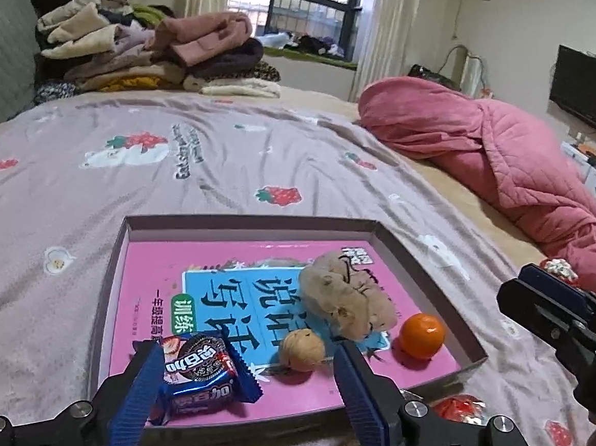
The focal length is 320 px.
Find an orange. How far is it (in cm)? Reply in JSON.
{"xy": [422, 334], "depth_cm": 22.5}
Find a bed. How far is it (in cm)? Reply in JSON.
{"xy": [1, 230], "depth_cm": 28.9}
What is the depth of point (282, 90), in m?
1.35
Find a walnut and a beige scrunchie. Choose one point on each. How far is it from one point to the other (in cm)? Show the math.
Walnut: at (302, 349), depth ~ 20.6 cm
Beige scrunchie: at (347, 297), depth ~ 21.7 cm
Offset in the image plane ~ 4.8 cm
Depth offset = 21.7 - 20.6 = 1.1 cm
Distance = sqrt(offset in the image plane**2 + depth offset**2) = sqrt(4.8**2 + 1.1**2) = 4.9 cm
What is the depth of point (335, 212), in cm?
43.9
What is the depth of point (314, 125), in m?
0.75
